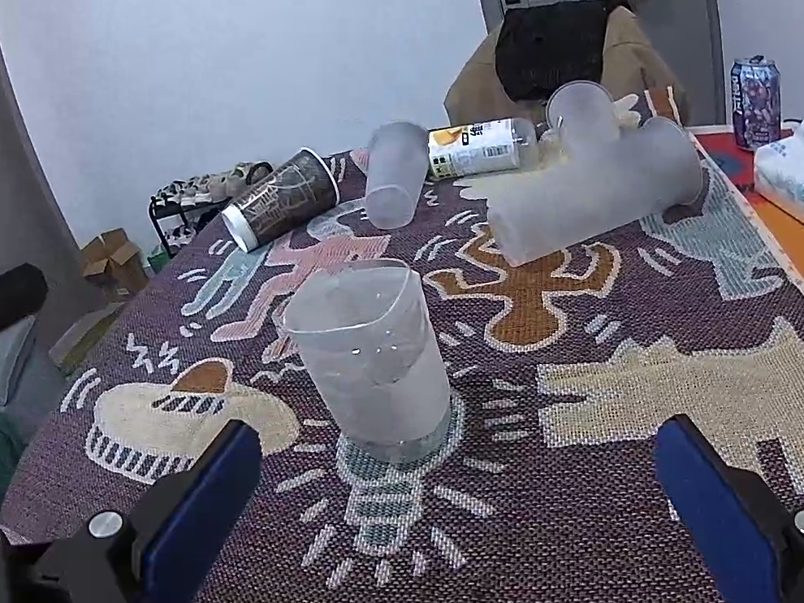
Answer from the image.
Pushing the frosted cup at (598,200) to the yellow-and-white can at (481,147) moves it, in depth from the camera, farther
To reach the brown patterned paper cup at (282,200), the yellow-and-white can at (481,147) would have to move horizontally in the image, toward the left.
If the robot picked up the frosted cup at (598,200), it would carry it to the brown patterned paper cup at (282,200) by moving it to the left in the frame.
